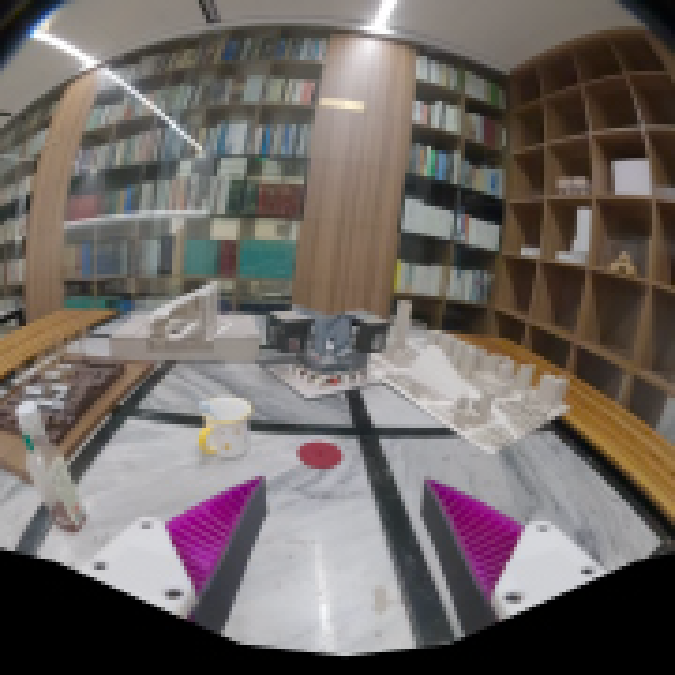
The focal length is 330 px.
Q1. Give me the depth of the spot at pixel <433, 144>.
A1. 2.53 m.

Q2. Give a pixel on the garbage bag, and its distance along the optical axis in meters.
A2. I can't tell, because I don't see any garbage bag.

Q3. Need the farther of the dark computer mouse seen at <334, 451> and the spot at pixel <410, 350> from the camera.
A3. This image doesn't seem to have a dark computer mouse in it.

Q4. Locate a pale marble table with one point.
A4. <301, 560>

Q5. So how much further back is the spot at pixel <204, 196> than the spot at pixel <575, 335>, then?
A5. 0.56 m.

Q6. what is the distance from camera to the spot at pixel <553, 260> minus the distance to the small yellowish cup seen at <226, 425>
A6. 1.30 m.

